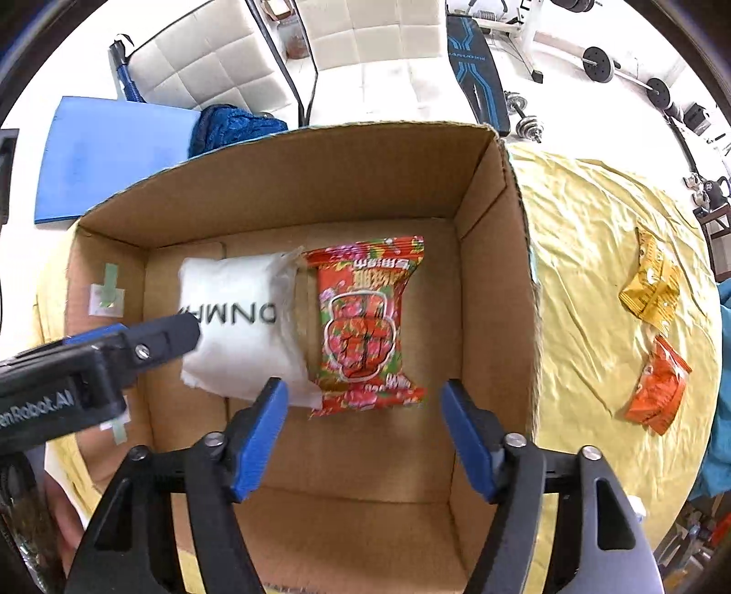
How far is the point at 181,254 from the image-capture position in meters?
0.23

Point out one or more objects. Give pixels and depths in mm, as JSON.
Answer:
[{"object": "red pack", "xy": [366, 320], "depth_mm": 177}, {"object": "white pack", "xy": [238, 329], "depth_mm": 167}, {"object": "box", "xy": [498, 274], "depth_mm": 129}, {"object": "cloth", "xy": [585, 256], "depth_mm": 188}]

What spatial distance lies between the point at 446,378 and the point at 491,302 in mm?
80

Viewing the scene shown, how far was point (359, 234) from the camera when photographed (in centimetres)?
21.0

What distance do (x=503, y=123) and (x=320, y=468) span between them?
4.089ft

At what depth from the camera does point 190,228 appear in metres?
0.20

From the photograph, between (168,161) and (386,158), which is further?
(168,161)

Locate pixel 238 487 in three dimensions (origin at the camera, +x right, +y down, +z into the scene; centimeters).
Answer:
(-3.4, 4.9, 6.1)

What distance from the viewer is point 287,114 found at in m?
0.60

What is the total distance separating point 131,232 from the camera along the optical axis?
0.19 m

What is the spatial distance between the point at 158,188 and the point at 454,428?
216 millimetres

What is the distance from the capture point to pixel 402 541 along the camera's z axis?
0.15m

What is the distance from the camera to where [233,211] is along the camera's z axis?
184 millimetres

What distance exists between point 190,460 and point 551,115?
163.5cm

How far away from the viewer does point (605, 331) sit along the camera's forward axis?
0.18 meters

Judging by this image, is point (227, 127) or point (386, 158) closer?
point (386, 158)

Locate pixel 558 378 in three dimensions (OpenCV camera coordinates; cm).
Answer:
(16.3, 5.6, 18.9)

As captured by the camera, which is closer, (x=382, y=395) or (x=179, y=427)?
(x=382, y=395)
